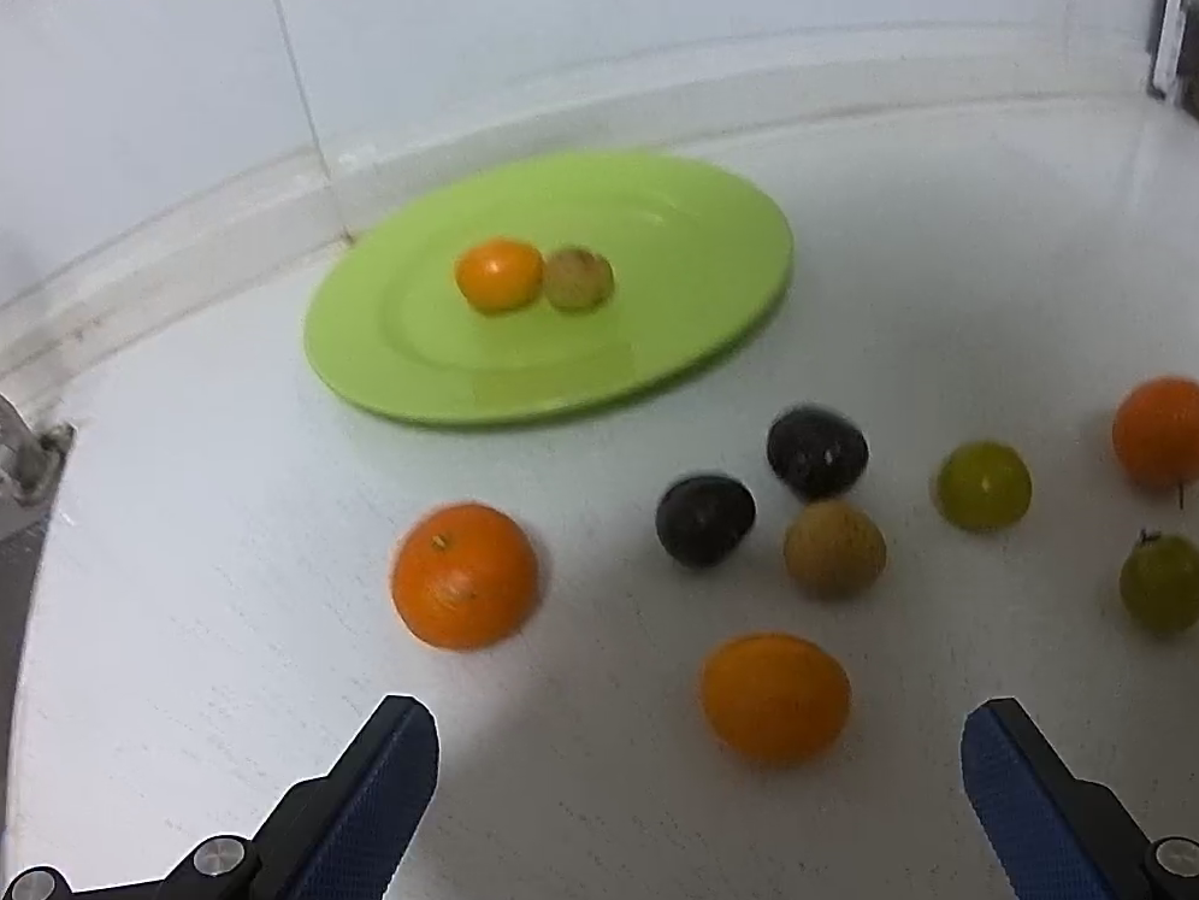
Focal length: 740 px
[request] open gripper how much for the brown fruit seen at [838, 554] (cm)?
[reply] 2.7 centimeters.
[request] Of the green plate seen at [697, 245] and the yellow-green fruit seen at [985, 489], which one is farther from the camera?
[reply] The green plate.
